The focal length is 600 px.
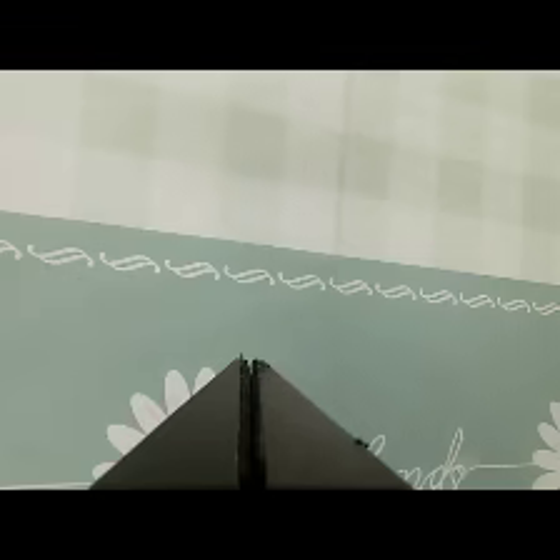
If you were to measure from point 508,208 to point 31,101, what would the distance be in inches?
12.54

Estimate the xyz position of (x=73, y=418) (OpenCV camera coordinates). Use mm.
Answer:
(-93, 64, 299)

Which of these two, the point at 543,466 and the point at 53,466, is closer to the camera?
the point at 53,466

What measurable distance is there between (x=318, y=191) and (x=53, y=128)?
153 mm

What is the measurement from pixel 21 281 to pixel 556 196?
37.4 centimetres

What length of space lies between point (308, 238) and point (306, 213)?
0.015 meters

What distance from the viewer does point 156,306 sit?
31.9 centimetres

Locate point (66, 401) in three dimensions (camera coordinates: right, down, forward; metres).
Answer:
(-0.097, 0.055, 0.298)

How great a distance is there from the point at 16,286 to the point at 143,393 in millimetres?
84

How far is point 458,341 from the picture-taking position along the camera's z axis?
1.324 feet

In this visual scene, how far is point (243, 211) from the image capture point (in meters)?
0.341

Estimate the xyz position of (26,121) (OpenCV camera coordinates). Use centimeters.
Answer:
(-11.5, -8.2, 29.3)

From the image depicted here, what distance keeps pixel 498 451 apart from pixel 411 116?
0.774ft

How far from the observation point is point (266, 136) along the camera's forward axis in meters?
0.348

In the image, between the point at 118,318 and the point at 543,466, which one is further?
the point at 543,466

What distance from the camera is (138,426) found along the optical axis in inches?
12.31

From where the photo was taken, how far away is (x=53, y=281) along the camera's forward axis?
0.297 meters

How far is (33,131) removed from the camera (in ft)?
0.967

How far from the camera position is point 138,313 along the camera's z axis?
0.315 m

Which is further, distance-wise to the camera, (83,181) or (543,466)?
(543,466)

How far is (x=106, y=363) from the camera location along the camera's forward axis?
1.007ft
